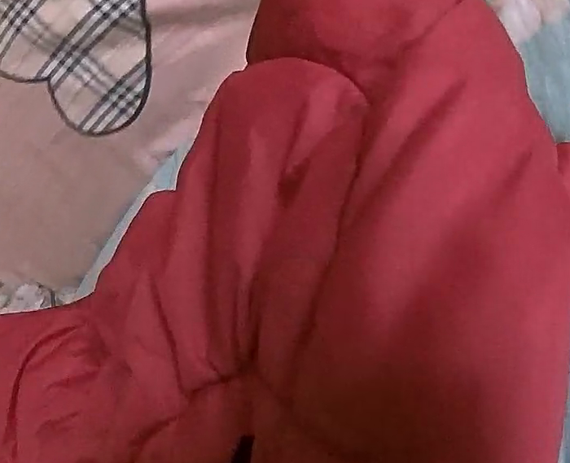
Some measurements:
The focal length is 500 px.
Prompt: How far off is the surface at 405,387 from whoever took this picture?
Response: The depth is 7.7 centimetres.

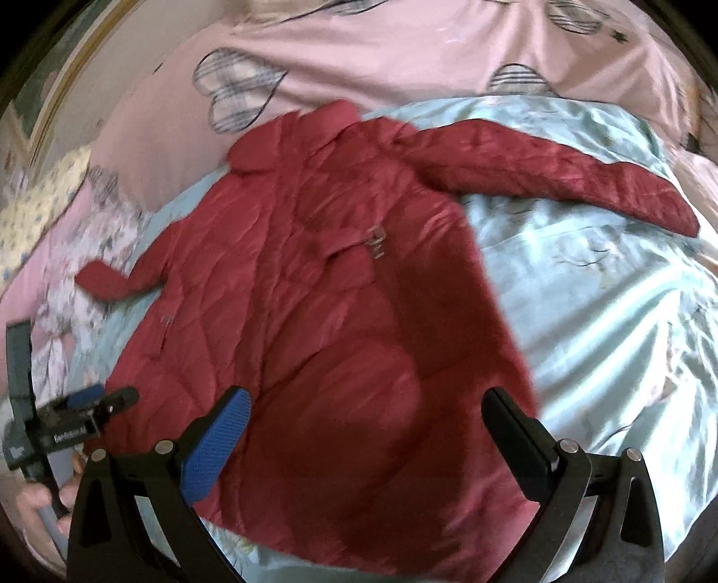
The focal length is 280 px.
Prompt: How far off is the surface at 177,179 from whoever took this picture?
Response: The depth is 46.6 centimetres.

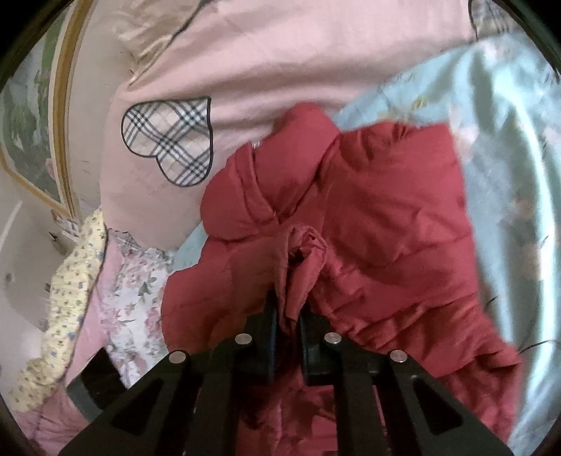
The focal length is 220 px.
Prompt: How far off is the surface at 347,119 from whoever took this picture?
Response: The depth is 24.2 centimetres.

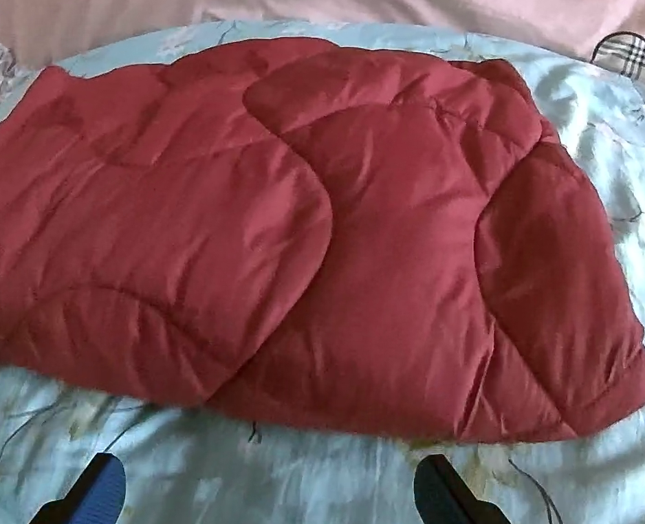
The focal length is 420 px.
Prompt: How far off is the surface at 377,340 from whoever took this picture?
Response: The depth is 14.6 centimetres.

